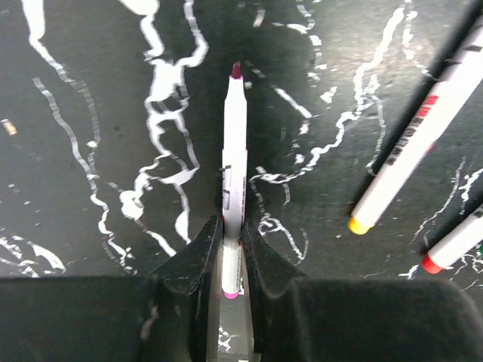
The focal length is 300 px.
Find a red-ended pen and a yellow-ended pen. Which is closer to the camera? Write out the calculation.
Red-ended pen: at (453, 245), depth ≈ 13.9 cm
Yellow-ended pen: at (419, 139), depth ≈ 10.5 cm
Compare the depths: 10.5 < 13.9
Closer: yellow-ended pen
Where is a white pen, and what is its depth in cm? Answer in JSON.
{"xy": [234, 162], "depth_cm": 12.1}
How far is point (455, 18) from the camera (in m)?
0.09
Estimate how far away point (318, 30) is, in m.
0.09
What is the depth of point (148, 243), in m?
0.17
